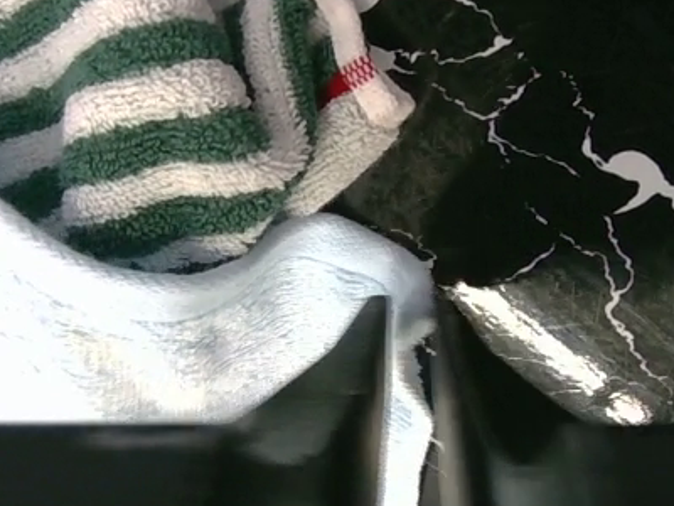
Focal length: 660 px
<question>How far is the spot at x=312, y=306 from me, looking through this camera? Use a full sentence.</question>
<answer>Relative to the camera, the spot at x=312, y=306 sits at a depth of 15 cm.</answer>
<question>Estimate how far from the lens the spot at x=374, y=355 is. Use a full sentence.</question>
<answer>Looking through the camera, the spot at x=374, y=355 is about 11 cm away.</answer>
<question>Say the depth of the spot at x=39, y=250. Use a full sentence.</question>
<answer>From the lens, the spot at x=39, y=250 is about 13 cm away.</answer>
